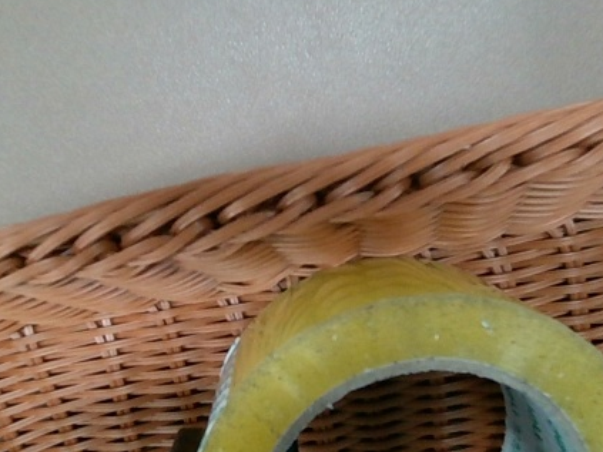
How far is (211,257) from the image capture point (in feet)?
0.42

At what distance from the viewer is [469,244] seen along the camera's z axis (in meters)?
0.17

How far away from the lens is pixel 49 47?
175 millimetres

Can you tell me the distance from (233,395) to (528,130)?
8.2 cm

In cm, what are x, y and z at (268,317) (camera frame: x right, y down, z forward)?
(-0.9, 2.5, 14.8)

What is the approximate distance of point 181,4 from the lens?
0.564 feet

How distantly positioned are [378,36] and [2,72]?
121 mm

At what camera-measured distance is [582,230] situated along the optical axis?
0.17 m

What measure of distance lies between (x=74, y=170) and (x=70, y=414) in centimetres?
8.7

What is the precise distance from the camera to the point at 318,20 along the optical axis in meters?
0.17

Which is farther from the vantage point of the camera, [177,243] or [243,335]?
[243,335]

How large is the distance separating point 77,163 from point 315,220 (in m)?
0.10

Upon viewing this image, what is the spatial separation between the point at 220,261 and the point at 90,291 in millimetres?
40

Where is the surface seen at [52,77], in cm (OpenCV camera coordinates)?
(-8.1, -4.8, 17.6)

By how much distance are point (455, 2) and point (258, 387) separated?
128mm

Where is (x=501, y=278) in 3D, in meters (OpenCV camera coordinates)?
(0.062, 0.017, 0.176)

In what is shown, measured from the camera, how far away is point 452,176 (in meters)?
0.12

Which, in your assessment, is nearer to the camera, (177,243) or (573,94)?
(177,243)

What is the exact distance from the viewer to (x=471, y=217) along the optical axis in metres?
0.14

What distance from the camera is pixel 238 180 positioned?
0.390ft

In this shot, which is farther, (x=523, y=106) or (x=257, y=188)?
(x=523, y=106)
